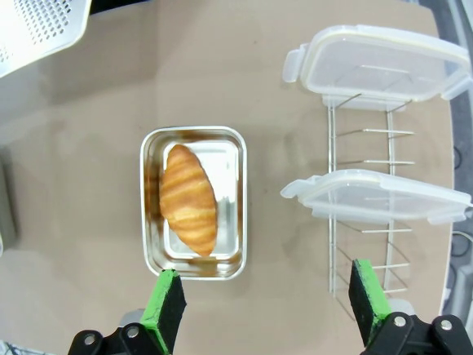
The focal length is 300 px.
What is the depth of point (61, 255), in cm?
39.9
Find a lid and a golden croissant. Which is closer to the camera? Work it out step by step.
Lid: at (381, 64), depth ≈ 27.9 cm
Golden croissant: at (187, 199), depth ≈ 34.9 cm
Depths: 27.9 < 34.9
Closer to the camera: lid
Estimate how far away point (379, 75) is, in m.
0.308
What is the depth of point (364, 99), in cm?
37.7
